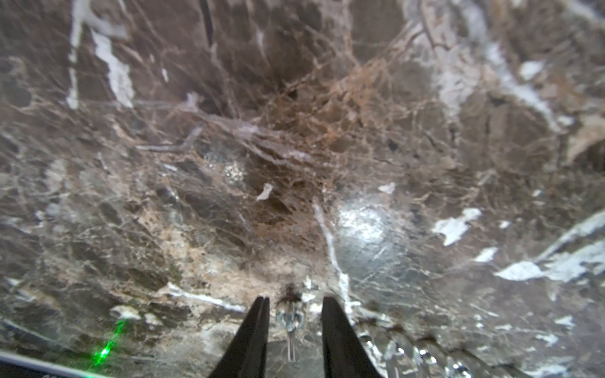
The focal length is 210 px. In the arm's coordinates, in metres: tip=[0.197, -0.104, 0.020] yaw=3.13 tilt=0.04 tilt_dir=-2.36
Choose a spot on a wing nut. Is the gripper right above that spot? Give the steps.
Wing nut: pixel (290, 319)
Where the gripper would land: (295, 284)
Error right in the picture ≈ -0.004 m
Error up in the picture ≈ -0.026 m
Picture right, in the arm's axes = (cos(yaw), sin(yaw)) = (cos(3.13), sin(3.13)) = (-1.000, 0.012)
Picture up, in the arm's axes = (-sin(yaw), cos(yaw)) = (-0.012, -1.000)
Move = error right * picture right + error up * picture up = -0.004 * (-1.000, 0.012) + (-0.026) * (-0.012, -1.000) = (0.004, 0.026) m
Target = tip + move = (0.197, -0.104) + (0.004, 0.026) = (0.201, -0.078) m
Length of the move = sqrt(0.004^2 + 0.026^2) = 0.026 m
Lined up (within 0.02 m)? 0.026 >= 0.02, so no
